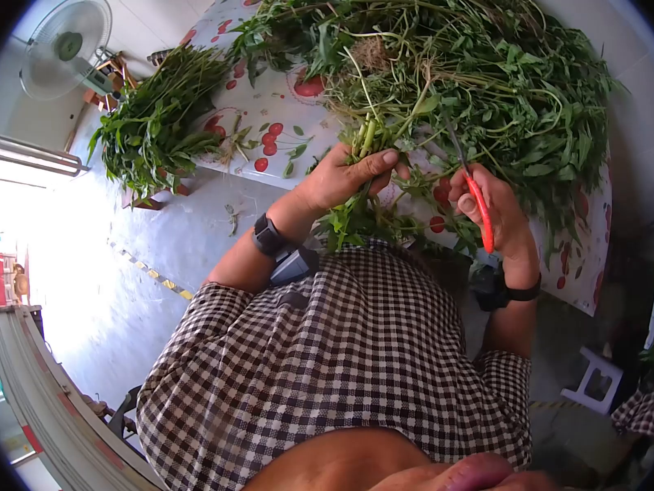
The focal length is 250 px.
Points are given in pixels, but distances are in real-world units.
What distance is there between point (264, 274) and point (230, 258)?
0.053 metres

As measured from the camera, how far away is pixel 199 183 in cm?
132.6

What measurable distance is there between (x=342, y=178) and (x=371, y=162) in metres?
0.034

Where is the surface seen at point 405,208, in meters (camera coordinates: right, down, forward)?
(0.119, -0.056, 0.366)

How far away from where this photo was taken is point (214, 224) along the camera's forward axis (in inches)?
50.39

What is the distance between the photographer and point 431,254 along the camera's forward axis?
0.558 metres

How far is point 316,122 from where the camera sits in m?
0.392

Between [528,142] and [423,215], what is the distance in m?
0.243

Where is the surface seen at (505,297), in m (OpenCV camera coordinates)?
(0.243, 0.069, 0.274)

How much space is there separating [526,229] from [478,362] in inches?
8.51

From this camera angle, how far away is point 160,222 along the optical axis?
1.394m

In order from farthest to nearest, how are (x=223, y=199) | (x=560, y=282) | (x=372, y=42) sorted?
(x=223, y=199) → (x=560, y=282) → (x=372, y=42)

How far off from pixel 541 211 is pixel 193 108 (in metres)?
0.729

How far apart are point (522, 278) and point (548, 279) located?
0.633ft

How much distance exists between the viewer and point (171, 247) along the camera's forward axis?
1.362 m

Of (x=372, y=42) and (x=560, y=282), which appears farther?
(x=560, y=282)

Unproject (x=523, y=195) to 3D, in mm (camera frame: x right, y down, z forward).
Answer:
(333, -88, 325)

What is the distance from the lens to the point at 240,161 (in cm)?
41.0

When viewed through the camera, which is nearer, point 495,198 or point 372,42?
point 495,198

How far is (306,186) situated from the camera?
284 mm

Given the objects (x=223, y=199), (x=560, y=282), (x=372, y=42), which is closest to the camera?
(x=372, y=42)

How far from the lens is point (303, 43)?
388 mm
